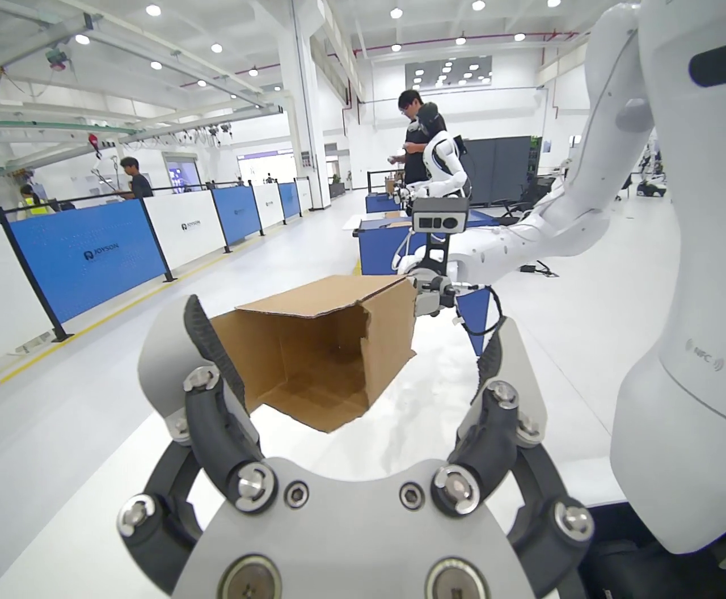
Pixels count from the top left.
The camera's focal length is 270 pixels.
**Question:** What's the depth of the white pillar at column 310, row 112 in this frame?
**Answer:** 577.5 cm

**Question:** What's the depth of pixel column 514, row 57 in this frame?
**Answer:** 576.0 cm

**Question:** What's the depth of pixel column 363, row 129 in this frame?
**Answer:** 701.3 cm

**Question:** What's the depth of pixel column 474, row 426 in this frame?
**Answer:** 7.7 cm

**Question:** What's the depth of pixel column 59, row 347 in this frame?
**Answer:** 201.4 cm

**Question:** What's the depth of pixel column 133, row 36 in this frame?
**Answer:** 335.4 cm

